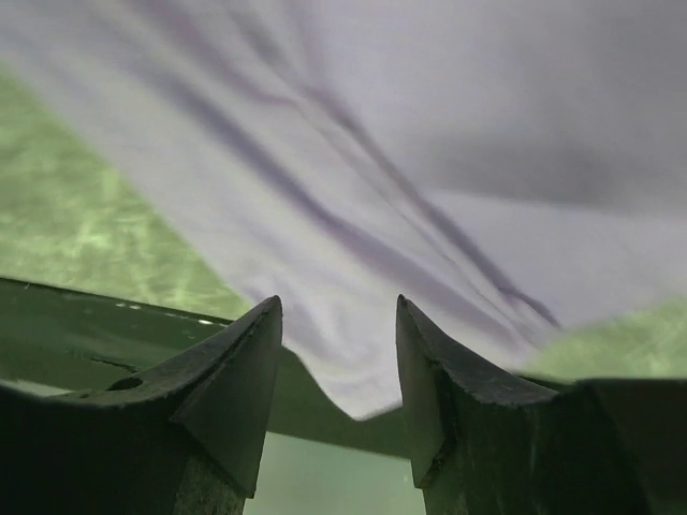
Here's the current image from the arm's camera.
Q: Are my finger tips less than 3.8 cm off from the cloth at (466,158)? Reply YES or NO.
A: NO
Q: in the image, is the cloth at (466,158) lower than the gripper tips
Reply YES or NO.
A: NO
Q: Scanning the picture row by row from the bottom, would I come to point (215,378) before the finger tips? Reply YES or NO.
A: YES
